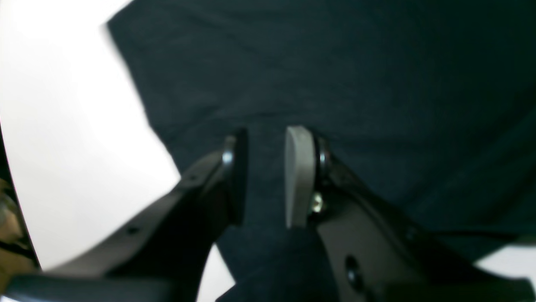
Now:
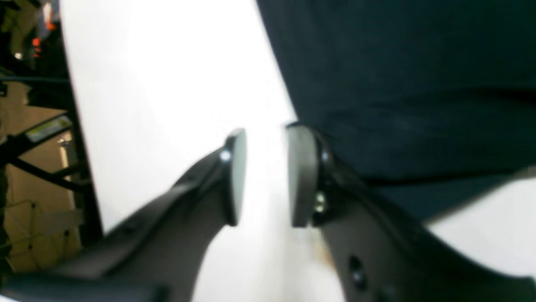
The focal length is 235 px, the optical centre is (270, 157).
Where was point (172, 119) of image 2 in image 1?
[112, 213]
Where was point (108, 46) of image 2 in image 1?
[42, 143]
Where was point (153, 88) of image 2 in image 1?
[92, 185]
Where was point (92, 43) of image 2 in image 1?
[25, 139]
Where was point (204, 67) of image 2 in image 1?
[137, 169]
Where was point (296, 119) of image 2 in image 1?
hidden
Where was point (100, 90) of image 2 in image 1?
[38, 184]
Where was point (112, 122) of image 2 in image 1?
[53, 214]
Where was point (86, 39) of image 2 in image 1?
[18, 134]
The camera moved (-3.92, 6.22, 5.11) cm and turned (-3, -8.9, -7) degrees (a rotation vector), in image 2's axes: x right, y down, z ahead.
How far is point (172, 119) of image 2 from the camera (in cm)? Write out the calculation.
Same point in image 1: (112, 213)
Lens distortion: small
With the camera's turn undone = (112, 213) rotated by (3, 8.9, 7) degrees = (157, 180)
Disparity in y = 180 − 119 = 61 px
Pixels from centre = 180 − 157 = 23 px
Depth = (focal length × move down − pixels from centre × move ahead) ÷ disparity = (235 × 6.22 − 23 × 5.11) ÷ 61 = (1461.7 − 117.53) ÷ 61 = 1344.17 ÷ 61 = 22.0 cm
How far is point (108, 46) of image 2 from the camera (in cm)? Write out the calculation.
Same point in image 1: (42, 143)
Lens distortion: small
With the camera's turn undone = (42, 143) rotated by (3, 8.9, 7) degrees = (106, 111)
Disparity in y = 111 − 46 = 65 px
Pixels from centre = 111 − 157 = -46 px
Depth = (focal length × move down − pixels from centre × move ahead) ÷ disparity = (235 × 6.22 − (-46) × 5.11) ÷ 65 = (1461.7 − (-235.06)) ÷ 65 = 1696.76 ÷ 65 = 26.1 cm
